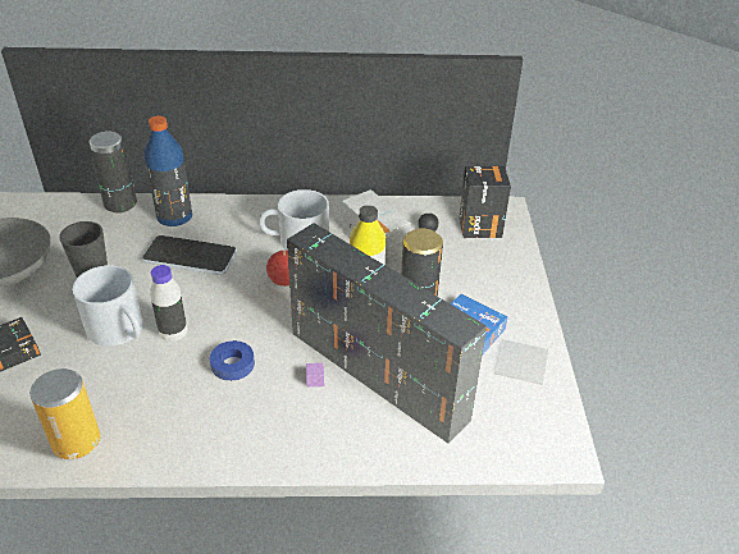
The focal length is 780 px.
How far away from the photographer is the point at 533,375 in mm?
1220

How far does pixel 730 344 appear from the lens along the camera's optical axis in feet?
8.16

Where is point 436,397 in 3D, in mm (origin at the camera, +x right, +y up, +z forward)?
(93, -167, 1086)

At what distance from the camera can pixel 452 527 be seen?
198.7 cm

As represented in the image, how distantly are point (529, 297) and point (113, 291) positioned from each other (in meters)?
0.70

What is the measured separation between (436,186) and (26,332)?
3.224ft

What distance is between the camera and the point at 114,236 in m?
1.47

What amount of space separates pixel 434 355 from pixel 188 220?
0.67m

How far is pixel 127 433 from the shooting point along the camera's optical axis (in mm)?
1131

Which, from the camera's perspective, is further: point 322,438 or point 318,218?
point 318,218

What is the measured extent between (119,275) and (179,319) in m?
0.12

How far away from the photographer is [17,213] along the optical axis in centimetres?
151.2

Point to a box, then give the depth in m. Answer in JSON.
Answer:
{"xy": [386, 330], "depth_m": 1.090}

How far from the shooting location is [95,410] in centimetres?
116.1

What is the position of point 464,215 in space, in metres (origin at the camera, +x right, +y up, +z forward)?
(0.178, 0.115, 1.463)

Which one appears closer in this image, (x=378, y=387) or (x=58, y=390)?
(x=58, y=390)

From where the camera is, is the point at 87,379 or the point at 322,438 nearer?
the point at 322,438

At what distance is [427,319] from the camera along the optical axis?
1.03 m

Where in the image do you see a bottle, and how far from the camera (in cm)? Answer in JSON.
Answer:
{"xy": [167, 305], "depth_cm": 121.5}
